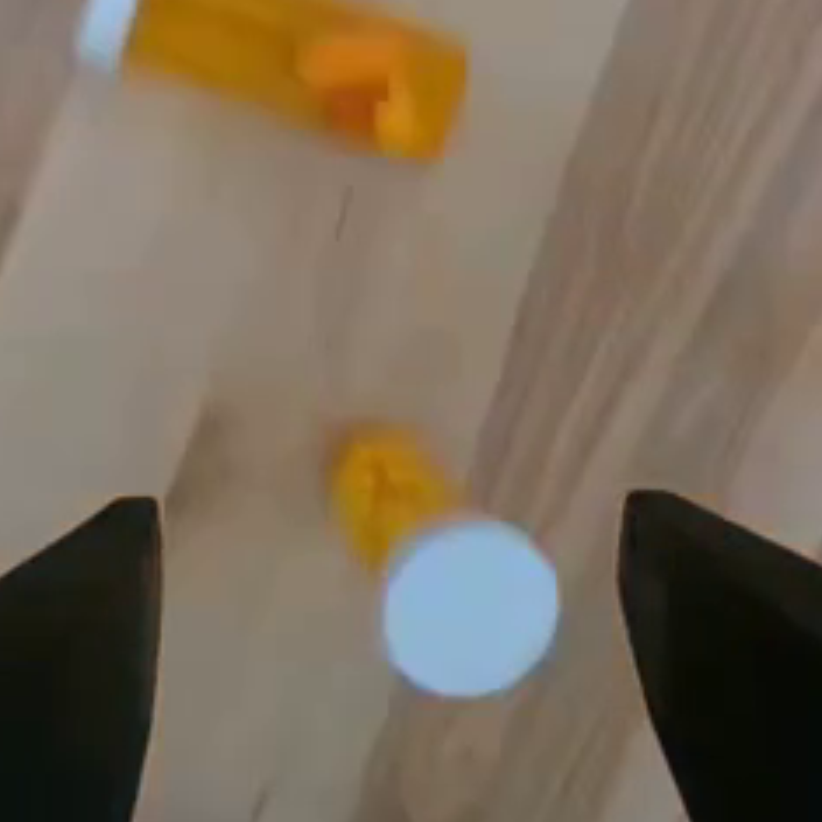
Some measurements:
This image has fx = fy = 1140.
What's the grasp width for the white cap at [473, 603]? Approximately 25 mm.
